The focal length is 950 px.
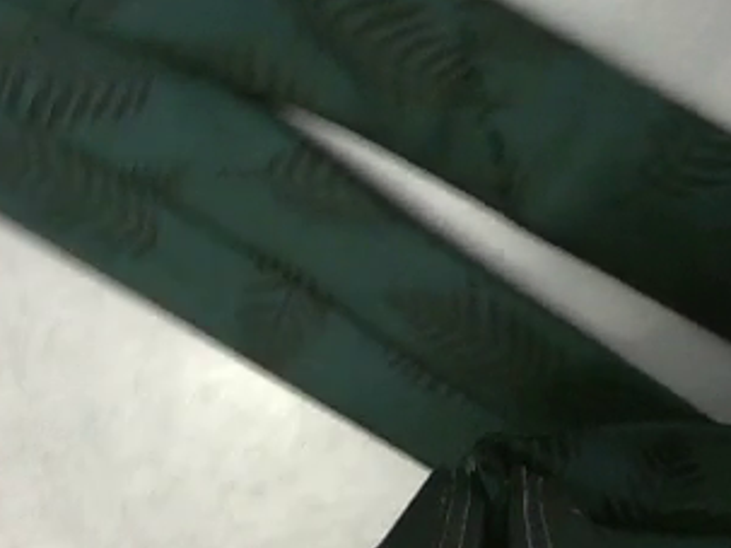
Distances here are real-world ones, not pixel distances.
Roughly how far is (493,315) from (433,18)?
0.166ft

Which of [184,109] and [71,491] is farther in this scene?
[71,491]

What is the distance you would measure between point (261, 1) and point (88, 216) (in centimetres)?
5.0

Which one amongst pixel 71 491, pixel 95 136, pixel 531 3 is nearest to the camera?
pixel 531 3

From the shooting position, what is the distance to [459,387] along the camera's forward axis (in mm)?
172

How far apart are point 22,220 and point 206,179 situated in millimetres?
36

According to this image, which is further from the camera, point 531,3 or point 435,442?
point 435,442

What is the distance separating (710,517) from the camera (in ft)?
0.53

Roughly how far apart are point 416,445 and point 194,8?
85mm

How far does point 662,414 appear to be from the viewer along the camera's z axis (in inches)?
6.56

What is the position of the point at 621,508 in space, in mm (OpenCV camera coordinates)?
(45, 41, 161)

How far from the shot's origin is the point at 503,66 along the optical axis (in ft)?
0.51

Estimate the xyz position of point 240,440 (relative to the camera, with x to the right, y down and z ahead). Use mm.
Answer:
(-24, 33, 190)

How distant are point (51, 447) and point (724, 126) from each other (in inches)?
5.65

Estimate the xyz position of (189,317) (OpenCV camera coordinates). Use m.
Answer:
(-0.032, 0.008, 0.183)

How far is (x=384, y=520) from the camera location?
0.618 feet

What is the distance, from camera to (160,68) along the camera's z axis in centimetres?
17.1

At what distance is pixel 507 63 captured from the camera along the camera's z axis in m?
0.15

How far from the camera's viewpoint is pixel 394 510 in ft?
0.61

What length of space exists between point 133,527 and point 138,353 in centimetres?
4.0

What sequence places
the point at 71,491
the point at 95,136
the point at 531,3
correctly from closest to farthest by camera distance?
the point at 531,3 → the point at 95,136 → the point at 71,491

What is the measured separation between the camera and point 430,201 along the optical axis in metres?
0.17

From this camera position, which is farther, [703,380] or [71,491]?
[71,491]
